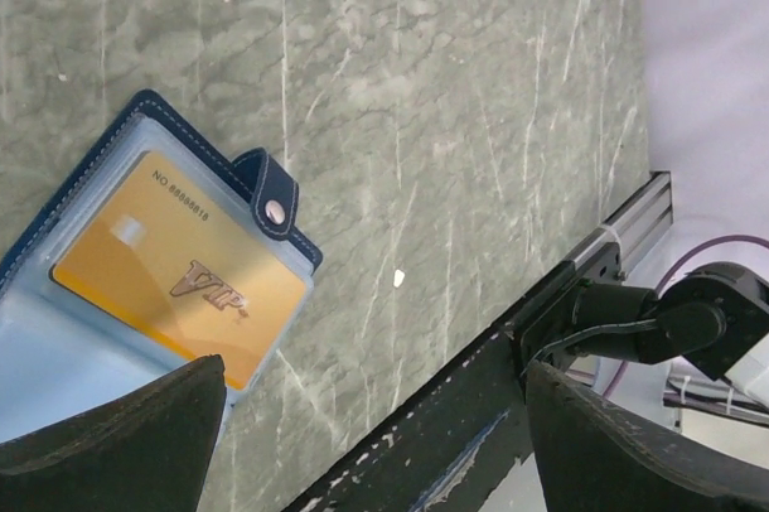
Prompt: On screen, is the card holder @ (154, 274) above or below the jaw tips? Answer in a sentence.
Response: In the image, the card holder @ (154, 274) is above the jaw tips.

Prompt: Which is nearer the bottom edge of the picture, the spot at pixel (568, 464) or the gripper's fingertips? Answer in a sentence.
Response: The spot at pixel (568, 464) is closer to the bottom edge than the gripper's fingertips.

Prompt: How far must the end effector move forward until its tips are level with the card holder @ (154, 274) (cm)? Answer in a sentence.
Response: The forward distance from the fingertips along the gripper's pointing direction to the card holder @ (154, 274) is 4.9 centimeters.

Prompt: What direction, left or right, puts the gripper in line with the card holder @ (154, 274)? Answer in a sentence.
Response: To center on the card holder @ (154, 274), the arm must translate left.

